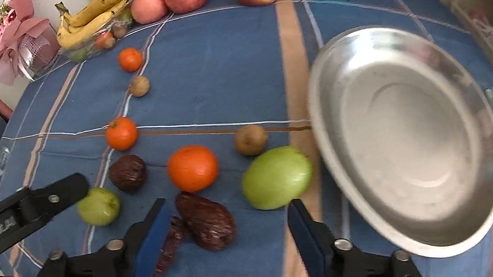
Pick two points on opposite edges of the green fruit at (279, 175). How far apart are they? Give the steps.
Actual size ≈ 4.9 cm
Edges: (245, 197), (306, 158)
Size in pixels = √((306 − 245)² + (197 − 158)²) = 72 px
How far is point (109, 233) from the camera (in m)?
0.177
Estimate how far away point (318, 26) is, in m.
0.219
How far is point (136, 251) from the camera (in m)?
0.069
